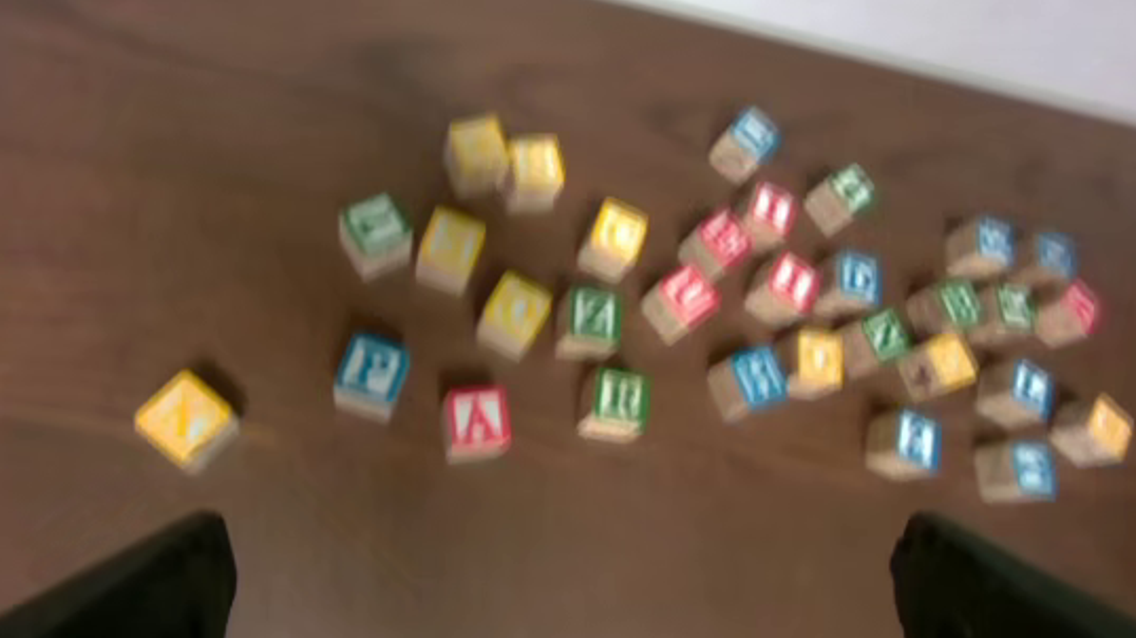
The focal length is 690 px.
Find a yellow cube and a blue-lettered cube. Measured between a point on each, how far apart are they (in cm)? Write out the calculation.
Yellow cube: at (452, 241), depth ≈ 37.9 cm
Blue-lettered cube: at (748, 383), depth ≈ 39.8 cm
Difference in the image plane ≈ 18.6 cm
Depth difference = 39.8 − 37.9 = 1.9 cm
Distance = √(difference in the image plane² + depth difference²) = √(18.6² + 1.9²) = 18.7 cm
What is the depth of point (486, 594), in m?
0.350
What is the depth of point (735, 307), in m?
0.451
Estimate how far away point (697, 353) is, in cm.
43.1
